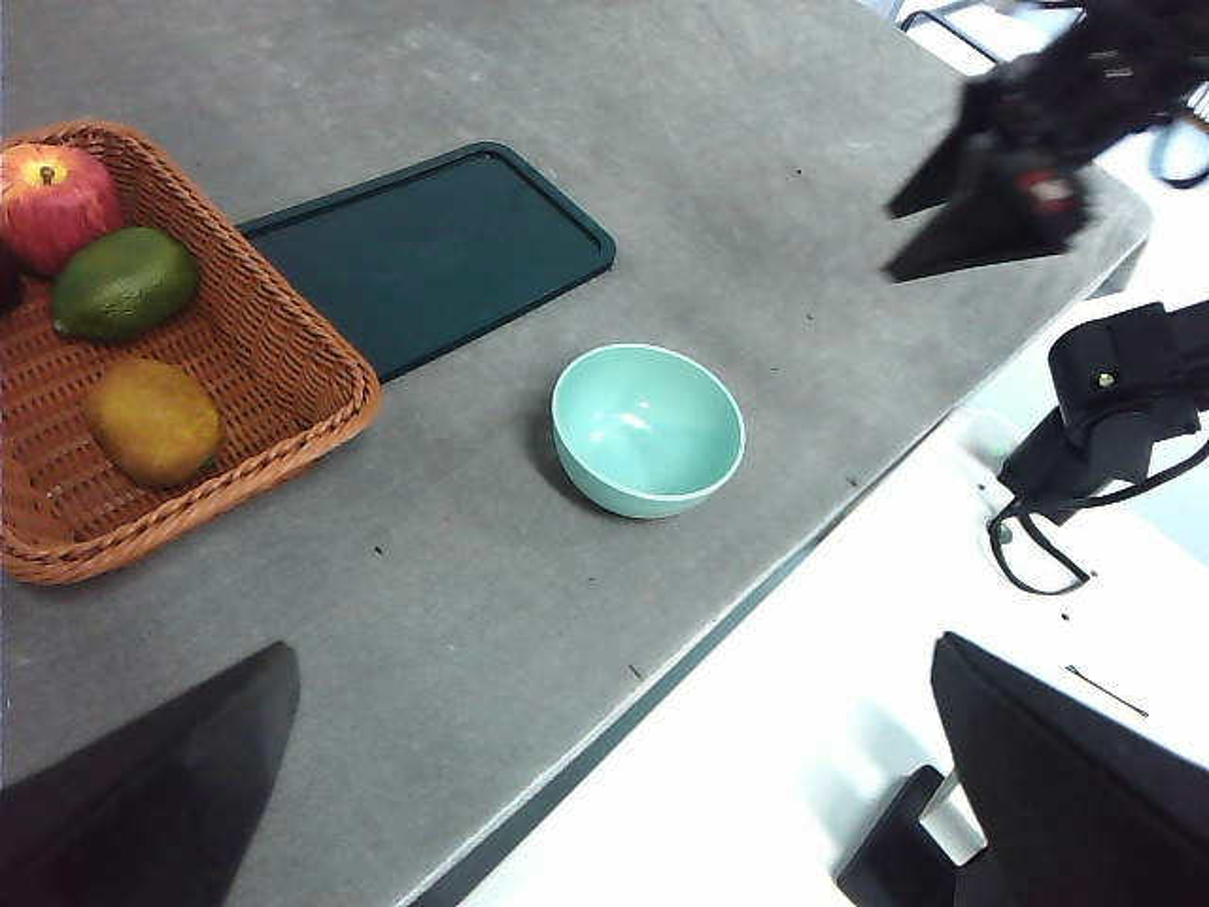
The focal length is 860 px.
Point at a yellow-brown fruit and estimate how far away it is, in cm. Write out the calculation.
Pixel: (153, 422)
Edge pixels: (108, 370), (200, 471)
Apparent size = sqrt((200 - 108)^2 + (471 - 370)^2) = 137 px
Real size: about 6.8 cm
Distance from the camera = focal length * real size / apparent size = 860 * 6.8 / 137 = 42.7 cm
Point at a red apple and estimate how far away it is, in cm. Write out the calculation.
Pixel: (55, 199)
Edge pixels: (63, 146), (63, 265)
Apparent size = 265 - 146 = 119 px
Real size: about 6.9 cm
Distance from the camera = focal length * real size / apparent size = 860 * 6.9 / 119 = 49.9 cm
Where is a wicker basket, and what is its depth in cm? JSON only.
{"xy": [286, 361], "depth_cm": 49.4}
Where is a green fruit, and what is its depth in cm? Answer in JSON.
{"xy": [123, 282], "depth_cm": 47.7}
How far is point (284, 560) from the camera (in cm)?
46.3
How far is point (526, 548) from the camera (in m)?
0.502
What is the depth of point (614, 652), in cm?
47.6
